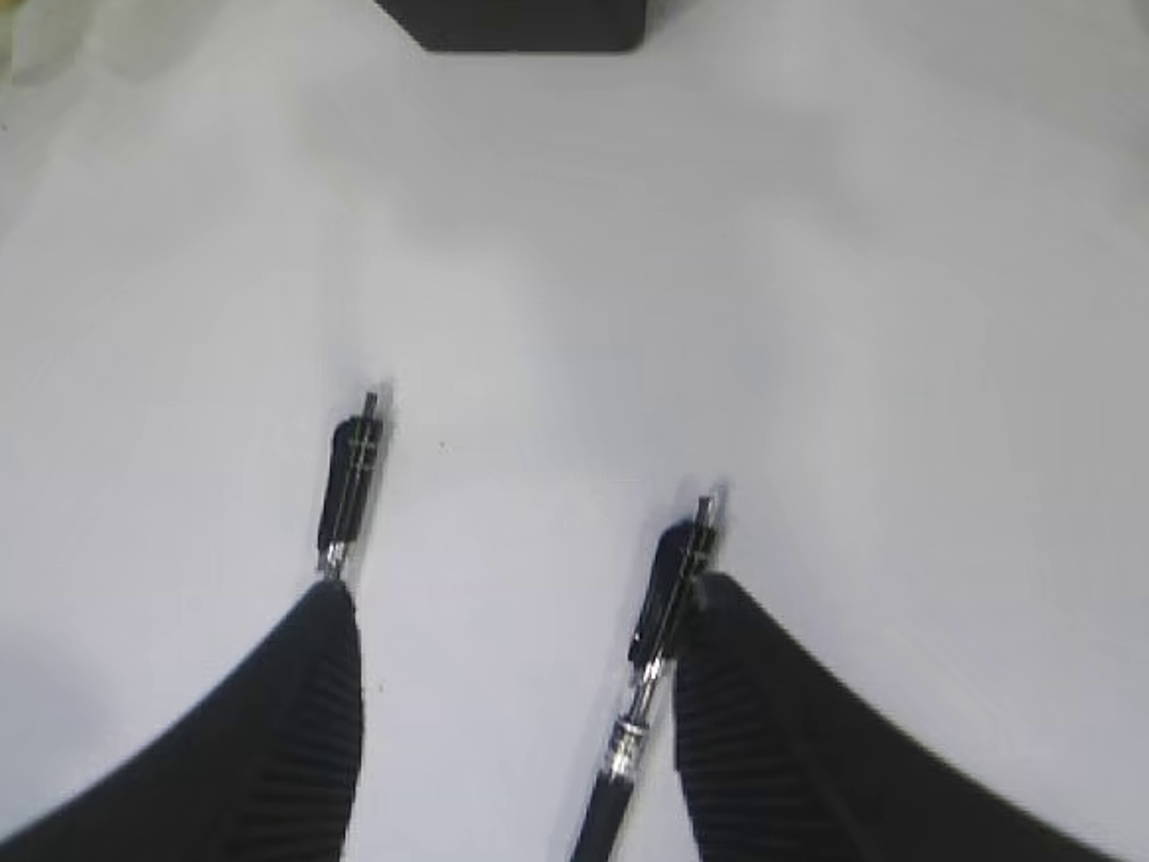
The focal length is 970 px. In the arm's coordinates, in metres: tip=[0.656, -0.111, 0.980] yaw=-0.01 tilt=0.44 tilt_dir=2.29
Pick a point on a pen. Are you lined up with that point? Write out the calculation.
Pen: pixel (686, 547)
Where the gripper would land: (681, 425)
Offset right in the image ~ 0.003 m
Offset up in the image ~ -0.036 m
Image right, in the arm's axes = (cos(yaw), sin(yaw)) = (cos(-0.01), sin(-0.01)) = (1.000, -0.010)
Image up, in the arm's axes = (-sin(yaw), cos(yaw)) = (0.010, 1.000)
Move = offset right * image right + offset up * image up = 0.003 * (1.000, -0.010) + (-0.036) * (0.010, 1.000) = (0.003, -0.036) m
Goal = tip + move = (0.656, -0.111) + (0.003, -0.036) = (0.659, -0.147) m
Length of the move = sqrt(0.003**2 + (-0.036)**2) = 0.036 m
Lined up (within 0.02 m)? 0.036 >= 0.02, so no
